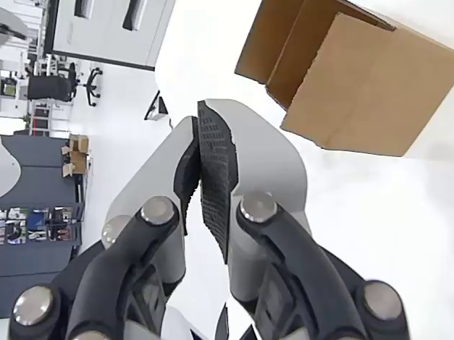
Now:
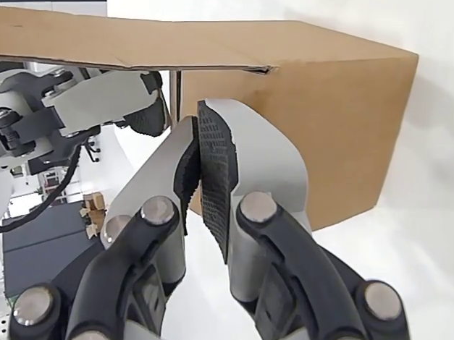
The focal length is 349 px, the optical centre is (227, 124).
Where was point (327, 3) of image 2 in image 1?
[413, 10]
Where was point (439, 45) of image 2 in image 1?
out of view
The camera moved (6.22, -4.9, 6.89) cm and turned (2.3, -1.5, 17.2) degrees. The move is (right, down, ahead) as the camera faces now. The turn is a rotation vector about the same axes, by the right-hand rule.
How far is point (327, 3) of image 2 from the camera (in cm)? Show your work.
Same point in image 1: (413, 10)
Lens distortion: too large to triangulate
Estimated depth ≈ 18.4 cm
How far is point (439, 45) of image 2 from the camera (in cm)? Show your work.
Same point in image 1: out of view, so can't triangulate
Estimated depth ≈ 13.6 cm
